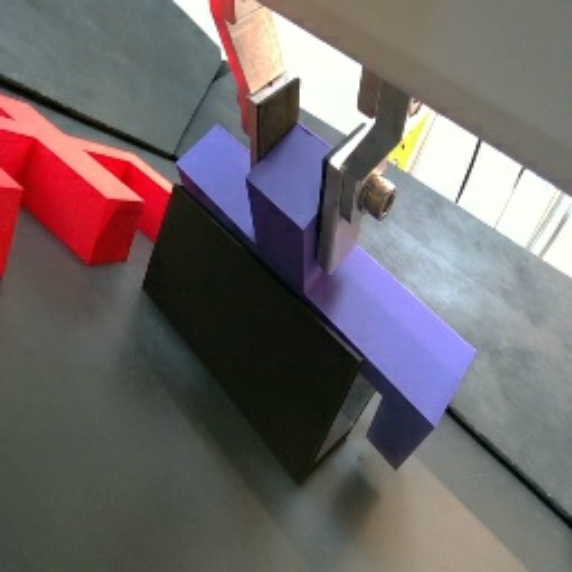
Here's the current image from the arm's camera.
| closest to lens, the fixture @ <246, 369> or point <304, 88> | the fixture @ <246, 369> |
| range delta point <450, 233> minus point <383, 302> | 272 mm |
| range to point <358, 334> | 140 mm |
